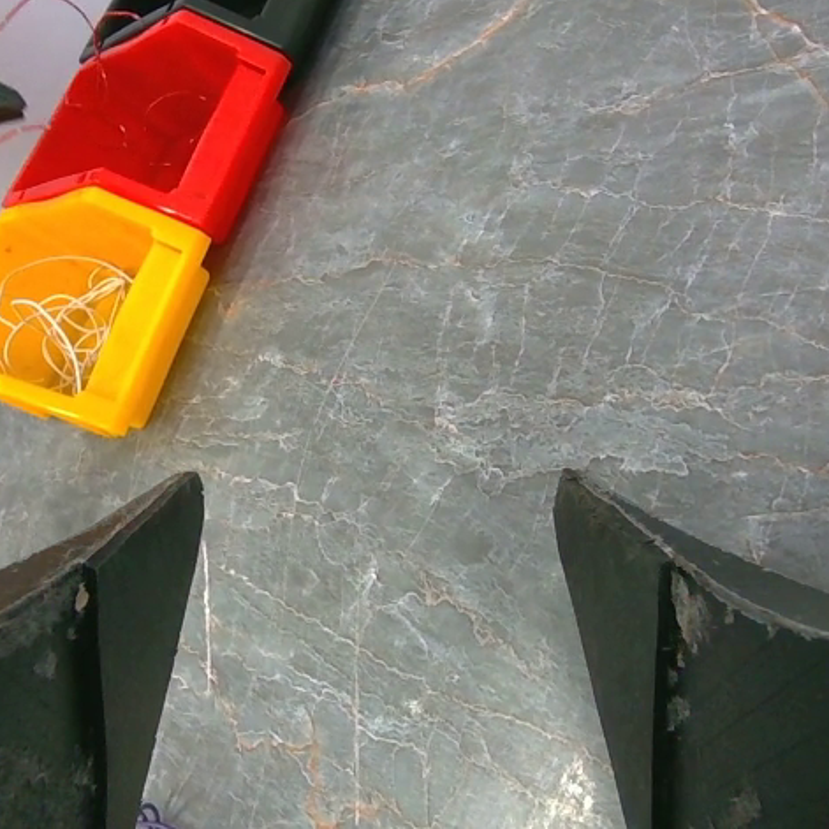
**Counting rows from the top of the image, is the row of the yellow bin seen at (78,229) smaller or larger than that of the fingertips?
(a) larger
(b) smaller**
b

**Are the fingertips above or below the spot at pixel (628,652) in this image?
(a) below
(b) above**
b

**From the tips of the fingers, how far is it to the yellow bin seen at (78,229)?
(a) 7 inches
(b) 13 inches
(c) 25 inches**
b

